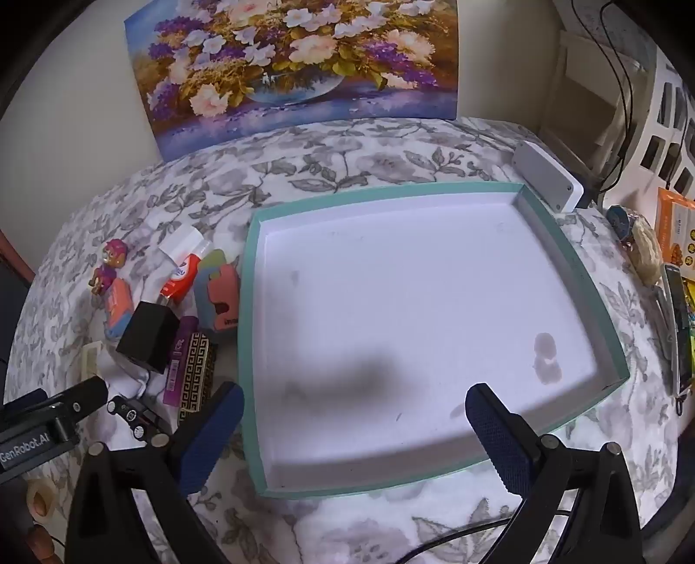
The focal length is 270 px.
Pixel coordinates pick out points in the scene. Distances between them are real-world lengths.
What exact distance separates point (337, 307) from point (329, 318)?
0.010 m

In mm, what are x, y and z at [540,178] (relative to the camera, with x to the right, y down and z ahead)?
(244, -164, 253)

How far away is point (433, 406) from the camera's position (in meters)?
0.162

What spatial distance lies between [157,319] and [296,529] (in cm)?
18.5

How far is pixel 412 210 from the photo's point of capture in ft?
0.813

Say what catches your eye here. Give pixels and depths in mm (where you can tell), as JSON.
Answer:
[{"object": "flower painting", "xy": [299, 65]}, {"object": "teal tray", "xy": [248, 303], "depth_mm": 187}]

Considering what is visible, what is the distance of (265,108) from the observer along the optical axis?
1.154 feet

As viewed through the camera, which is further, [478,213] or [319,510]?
[478,213]

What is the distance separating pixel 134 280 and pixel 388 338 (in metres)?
0.299

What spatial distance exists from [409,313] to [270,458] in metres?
0.143

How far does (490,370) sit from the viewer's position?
0.169m

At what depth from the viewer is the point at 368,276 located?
0.214 metres

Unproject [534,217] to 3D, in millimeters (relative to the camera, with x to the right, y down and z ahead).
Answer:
(195, -94, 226)

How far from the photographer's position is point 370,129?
0.352 m

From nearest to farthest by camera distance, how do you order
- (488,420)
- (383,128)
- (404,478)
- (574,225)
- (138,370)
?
(488,420) < (404,478) < (138,370) < (574,225) < (383,128)

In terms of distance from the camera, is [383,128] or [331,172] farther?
[383,128]

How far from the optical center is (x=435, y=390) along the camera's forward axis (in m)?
0.167

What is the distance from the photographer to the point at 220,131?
14.71 inches
